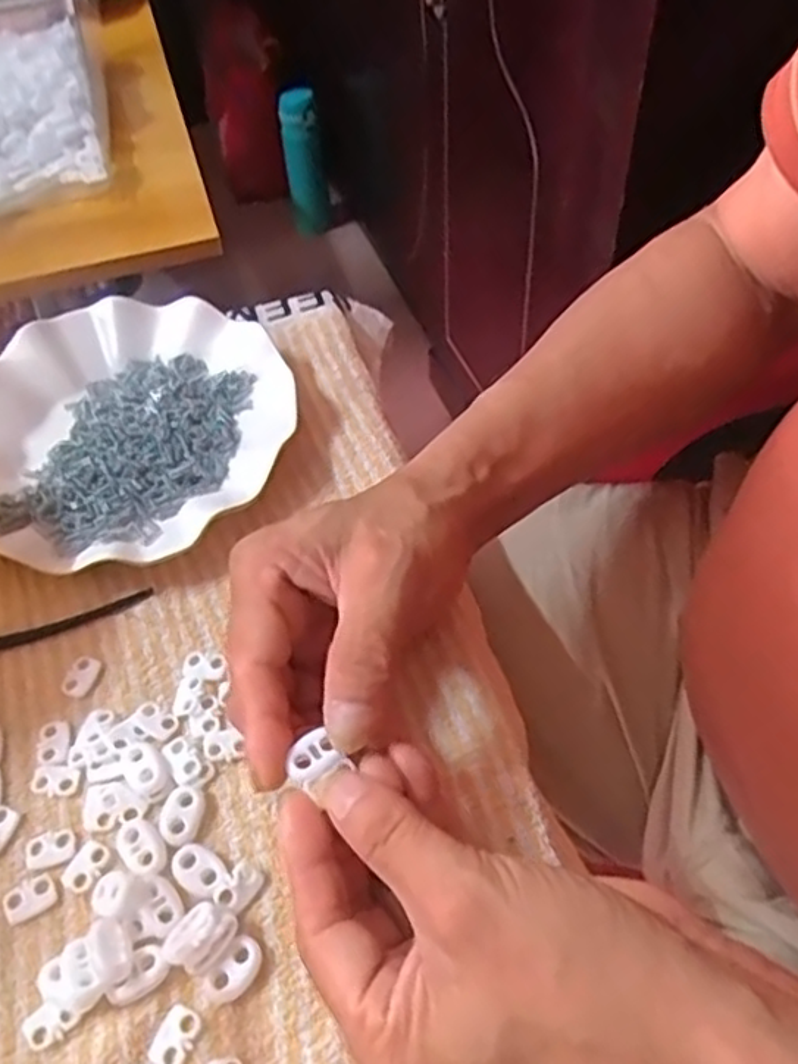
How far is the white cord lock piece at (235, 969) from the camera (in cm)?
28.9
